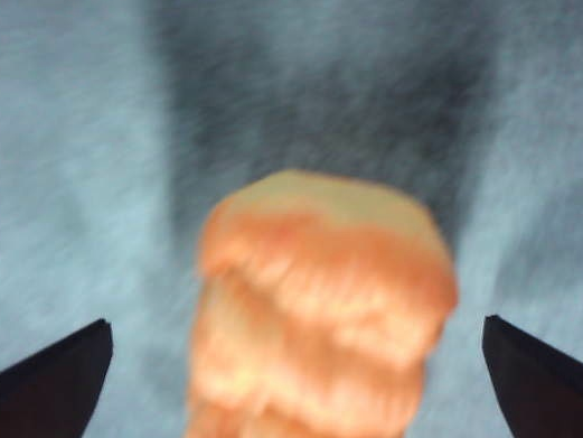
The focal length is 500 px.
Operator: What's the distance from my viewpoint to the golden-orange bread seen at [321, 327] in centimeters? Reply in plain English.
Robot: About 10.3 centimetres.
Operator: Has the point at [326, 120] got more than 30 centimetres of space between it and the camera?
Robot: No.
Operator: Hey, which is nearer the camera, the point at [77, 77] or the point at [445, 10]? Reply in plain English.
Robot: The point at [445, 10] is closer to the camera.
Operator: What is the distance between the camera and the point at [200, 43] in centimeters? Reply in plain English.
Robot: I'd estimate 12.6 centimetres.
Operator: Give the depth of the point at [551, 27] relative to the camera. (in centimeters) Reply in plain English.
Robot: It's 11.2 centimetres away.
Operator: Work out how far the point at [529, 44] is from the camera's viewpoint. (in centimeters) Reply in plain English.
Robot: Approximately 11.4 centimetres.
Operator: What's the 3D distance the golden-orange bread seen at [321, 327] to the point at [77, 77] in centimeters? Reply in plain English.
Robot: The distance is about 9.2 centimetres.
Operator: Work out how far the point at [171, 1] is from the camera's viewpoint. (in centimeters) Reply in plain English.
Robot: Roughly 12.3 centimetres from the viewpoint.
